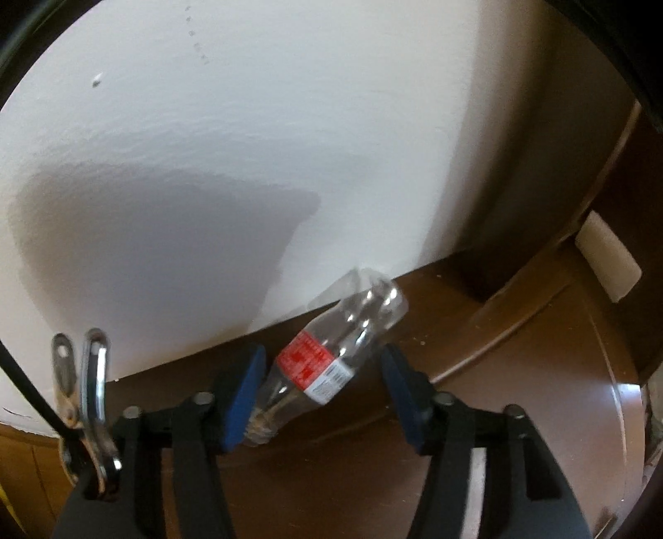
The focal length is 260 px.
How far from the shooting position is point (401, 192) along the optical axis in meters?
0.097

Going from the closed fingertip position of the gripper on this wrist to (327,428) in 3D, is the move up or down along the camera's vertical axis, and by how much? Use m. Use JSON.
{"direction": "down", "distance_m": 0.042}

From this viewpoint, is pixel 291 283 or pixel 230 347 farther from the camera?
pixel 230 347

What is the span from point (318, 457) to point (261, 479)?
0.035 meters

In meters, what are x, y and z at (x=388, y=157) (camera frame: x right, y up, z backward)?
(0.023, 0.044, -0.080)

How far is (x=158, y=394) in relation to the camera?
0.129 meters

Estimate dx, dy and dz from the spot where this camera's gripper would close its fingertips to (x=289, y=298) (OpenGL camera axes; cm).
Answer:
(-1.7, 2.6, -0.4)

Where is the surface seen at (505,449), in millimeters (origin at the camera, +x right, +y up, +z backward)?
(57, -52, -50)

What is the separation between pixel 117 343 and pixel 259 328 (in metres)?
0.090

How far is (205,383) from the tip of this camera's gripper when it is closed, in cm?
7.5

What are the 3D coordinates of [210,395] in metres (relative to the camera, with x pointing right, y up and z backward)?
(-0.038, -0.039, -0.075)

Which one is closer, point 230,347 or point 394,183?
point 394,183

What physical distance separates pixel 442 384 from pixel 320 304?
0.279 feet

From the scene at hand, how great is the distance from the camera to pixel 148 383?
133 millimetres

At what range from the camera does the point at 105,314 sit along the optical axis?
0.287 ft

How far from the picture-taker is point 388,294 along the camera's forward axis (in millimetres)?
133

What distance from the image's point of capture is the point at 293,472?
106 millimetres

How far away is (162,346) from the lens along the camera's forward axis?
0.413ft

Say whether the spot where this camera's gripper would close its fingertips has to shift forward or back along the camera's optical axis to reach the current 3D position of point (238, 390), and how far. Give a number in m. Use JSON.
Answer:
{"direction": "back", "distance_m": 0.048}

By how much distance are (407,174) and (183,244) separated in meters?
0.088

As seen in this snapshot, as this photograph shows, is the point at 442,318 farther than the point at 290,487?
Yes

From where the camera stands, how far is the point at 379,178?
8.7cm

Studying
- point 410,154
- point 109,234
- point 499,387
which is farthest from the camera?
point 499,387

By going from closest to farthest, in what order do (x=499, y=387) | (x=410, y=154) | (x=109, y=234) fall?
(x=109, y=234), (x=410, y=154), (x=499, y=387)

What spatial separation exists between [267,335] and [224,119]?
0.120 metres

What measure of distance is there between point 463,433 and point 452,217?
113mm

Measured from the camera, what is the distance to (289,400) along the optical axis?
114 millimetres
